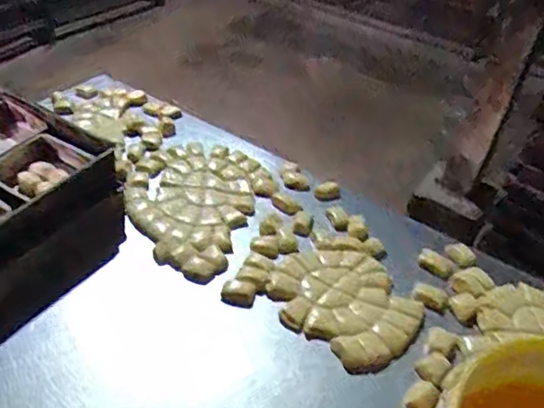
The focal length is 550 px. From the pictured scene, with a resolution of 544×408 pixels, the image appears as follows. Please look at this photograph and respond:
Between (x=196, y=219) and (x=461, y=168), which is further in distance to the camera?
(x=461, y=168)

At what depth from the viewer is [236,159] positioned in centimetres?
95.4

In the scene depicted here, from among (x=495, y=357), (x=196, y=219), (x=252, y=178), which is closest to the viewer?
(x=495, y=357)

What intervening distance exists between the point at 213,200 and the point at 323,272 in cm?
21.7

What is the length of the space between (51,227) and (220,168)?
0.315 meters

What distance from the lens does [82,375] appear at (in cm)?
61.9

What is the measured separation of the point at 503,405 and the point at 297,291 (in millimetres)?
293

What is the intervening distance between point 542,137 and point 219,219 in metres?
0.954

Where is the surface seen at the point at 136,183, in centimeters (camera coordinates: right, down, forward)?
(-21.9, -3.2, 88.2)

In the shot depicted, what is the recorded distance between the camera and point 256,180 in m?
0.911

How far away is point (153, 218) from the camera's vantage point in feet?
2.694

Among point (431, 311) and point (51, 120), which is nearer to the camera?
point (431, 311)

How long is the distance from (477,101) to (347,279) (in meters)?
1.144

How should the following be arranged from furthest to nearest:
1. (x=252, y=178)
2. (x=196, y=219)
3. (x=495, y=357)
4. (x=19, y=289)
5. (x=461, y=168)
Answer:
(x=461, y=168)
(x=252, y=178)
(x=196, y=219)
(x=19, y=289)
(x=495, y=357)

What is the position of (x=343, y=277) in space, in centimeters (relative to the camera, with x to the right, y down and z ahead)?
(9.8, 10.1, 76.3)

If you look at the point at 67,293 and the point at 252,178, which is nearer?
the point at 67,293

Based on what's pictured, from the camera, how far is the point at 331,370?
2.178ft

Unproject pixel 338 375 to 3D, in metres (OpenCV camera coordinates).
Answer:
(0.078, 0.203, 0.661)

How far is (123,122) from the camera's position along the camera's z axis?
99.5 cm

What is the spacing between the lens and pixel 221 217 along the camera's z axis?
0.841 meters

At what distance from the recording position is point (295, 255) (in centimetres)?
79.8

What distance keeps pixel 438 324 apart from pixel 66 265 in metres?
0.490

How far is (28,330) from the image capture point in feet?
2.148
